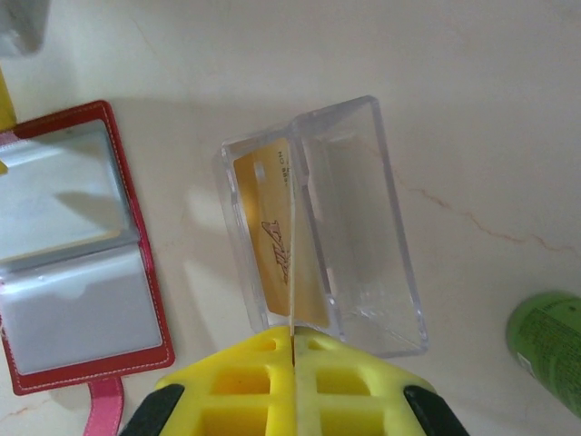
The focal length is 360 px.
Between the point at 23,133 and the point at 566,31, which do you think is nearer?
the point at 566,31

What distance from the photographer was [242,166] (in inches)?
7.05

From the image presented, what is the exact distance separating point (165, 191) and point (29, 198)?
7.6 cm

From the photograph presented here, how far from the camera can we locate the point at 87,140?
19.8 cm

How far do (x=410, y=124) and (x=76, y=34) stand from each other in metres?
0.194

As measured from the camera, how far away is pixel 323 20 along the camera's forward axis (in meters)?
0.190

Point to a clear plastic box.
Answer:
(363,228)

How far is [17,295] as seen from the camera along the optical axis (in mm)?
208

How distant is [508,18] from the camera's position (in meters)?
0.183

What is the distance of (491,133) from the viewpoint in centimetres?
18.8

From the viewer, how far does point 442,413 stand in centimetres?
5.5

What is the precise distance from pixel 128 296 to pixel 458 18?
0.236m

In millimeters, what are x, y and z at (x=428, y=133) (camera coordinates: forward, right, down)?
(191, 75, -46)

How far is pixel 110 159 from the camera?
0.643ft

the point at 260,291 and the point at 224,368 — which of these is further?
the point at 260,291

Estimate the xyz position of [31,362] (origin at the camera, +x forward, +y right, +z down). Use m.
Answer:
(0.211, -0.154, 0.086)

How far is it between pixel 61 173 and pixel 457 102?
8.68 inches

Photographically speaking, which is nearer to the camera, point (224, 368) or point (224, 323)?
point (224, 368)
